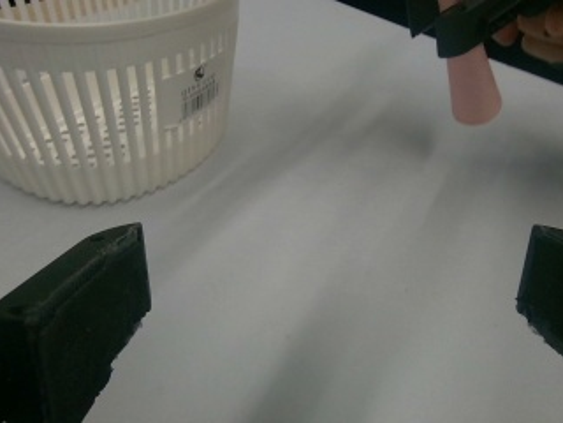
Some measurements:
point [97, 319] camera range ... 7.0 centimeters
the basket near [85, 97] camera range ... 16.3 centimeters
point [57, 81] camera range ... 15.5 centimeters
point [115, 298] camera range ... 7.5 centimeters
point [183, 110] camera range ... 20.2 centimeters
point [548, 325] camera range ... 7.6 centimeters
